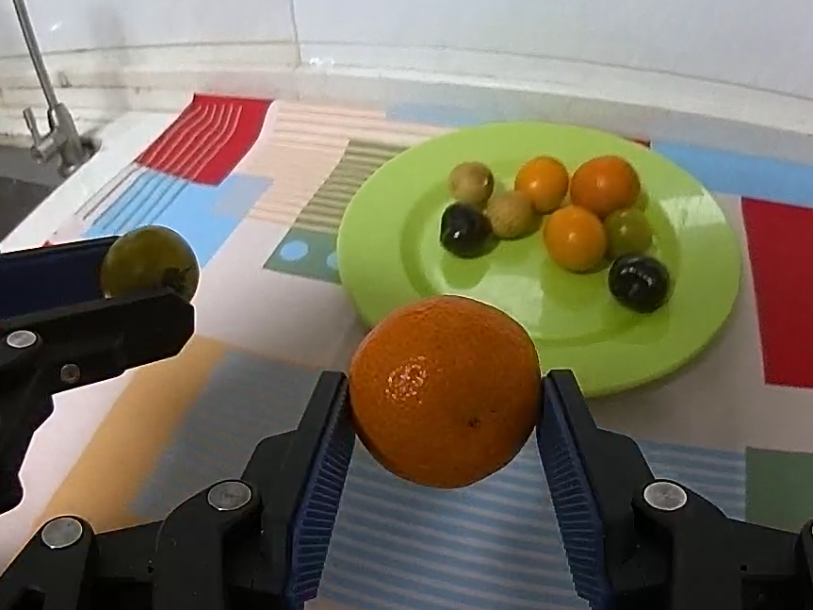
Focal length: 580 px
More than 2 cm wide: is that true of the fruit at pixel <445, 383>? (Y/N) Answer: Y
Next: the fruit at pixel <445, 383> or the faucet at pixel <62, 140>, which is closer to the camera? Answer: The fruit
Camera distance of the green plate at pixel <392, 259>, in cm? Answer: 31.0 cm
